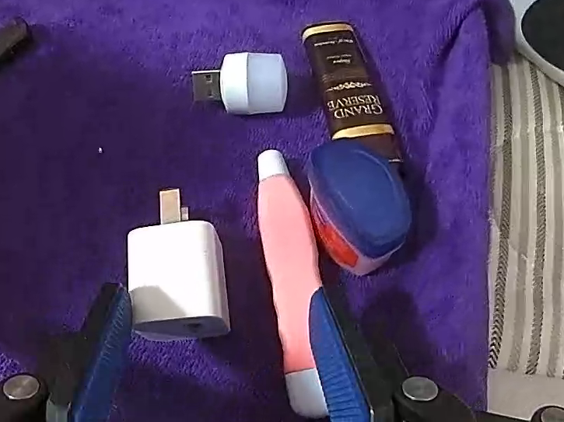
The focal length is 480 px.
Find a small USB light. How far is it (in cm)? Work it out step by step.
Position in the image: (246, 85)
Opposite edges: (193, 83), (287, 83)
Span in the image = 287 - 193 = 94 px
True span ≈ 3.6 cm
Distance = focal length × true span / span in the image = 480 × 3.6 / 94 = 18.4 cm
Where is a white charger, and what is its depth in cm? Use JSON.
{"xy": [178, 272], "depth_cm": 12.7}
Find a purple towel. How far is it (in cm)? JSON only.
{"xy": [131, 19], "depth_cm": 22.3}
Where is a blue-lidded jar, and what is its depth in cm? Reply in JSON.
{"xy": [357, 209], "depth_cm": 12.4}
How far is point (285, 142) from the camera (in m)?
0.18
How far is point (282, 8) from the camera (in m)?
0.21
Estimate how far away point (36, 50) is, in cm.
22.0
